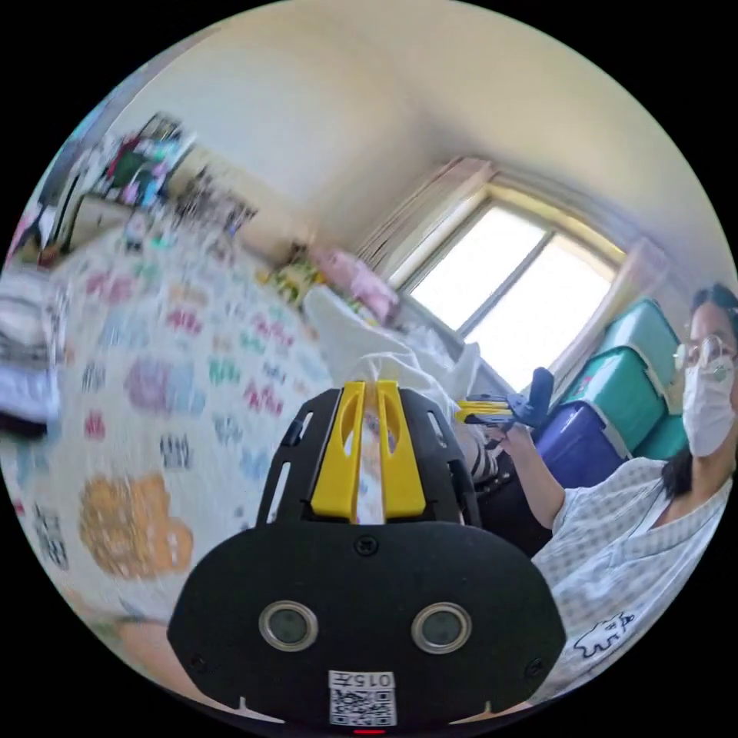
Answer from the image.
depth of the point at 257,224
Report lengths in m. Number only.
1.338
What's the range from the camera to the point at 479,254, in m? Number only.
1.570
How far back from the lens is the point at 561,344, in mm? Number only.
1080
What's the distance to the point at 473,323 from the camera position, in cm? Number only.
150.5
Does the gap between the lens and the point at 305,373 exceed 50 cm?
yes
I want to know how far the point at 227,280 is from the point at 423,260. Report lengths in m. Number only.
1.670
